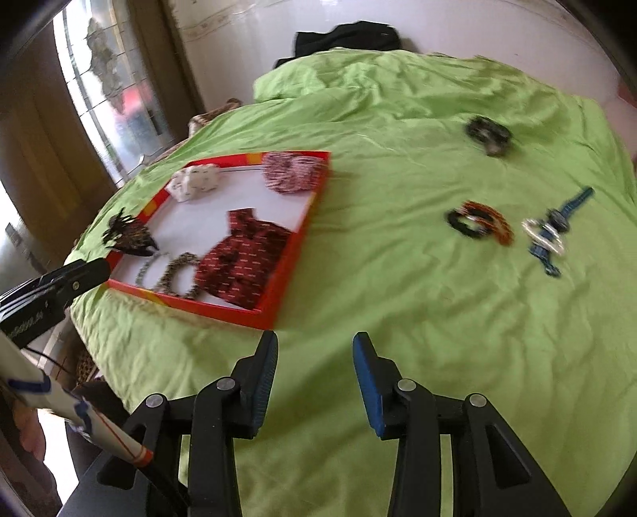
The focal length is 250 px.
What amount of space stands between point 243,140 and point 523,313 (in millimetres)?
576

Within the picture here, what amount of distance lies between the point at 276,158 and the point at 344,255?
0.598 ft

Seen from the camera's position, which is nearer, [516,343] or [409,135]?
[516,343]

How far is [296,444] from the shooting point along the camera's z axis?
0.426 ft

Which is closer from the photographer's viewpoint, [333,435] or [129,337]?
[333,435]

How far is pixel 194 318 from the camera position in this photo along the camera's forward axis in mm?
196

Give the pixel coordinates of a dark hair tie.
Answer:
(488, 135)

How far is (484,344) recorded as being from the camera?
14.8 centimetres

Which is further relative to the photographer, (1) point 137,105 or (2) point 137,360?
(1) point 137,105

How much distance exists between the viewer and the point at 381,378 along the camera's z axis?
81mm

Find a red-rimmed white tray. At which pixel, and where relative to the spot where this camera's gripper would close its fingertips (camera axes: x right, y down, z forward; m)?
(295, 247), offset (-0.018, -0.061, 0.090)

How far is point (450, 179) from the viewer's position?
0.931 feet

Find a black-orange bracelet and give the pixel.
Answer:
(480, 223)

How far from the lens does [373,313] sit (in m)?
0.182

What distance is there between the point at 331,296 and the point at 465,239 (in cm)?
15.2

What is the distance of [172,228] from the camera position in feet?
0.964

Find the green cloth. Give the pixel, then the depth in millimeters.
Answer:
(398,318), 173 millimeters

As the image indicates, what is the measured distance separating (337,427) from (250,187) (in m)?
0.312

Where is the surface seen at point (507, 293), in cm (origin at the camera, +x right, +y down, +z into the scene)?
(17.7, 1.7, 17.2)

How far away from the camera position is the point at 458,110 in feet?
1.231

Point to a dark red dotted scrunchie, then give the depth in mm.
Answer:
(243, 255), 194 mm

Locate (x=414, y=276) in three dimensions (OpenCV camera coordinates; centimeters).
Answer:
(8.7, 0.2, 20.1)
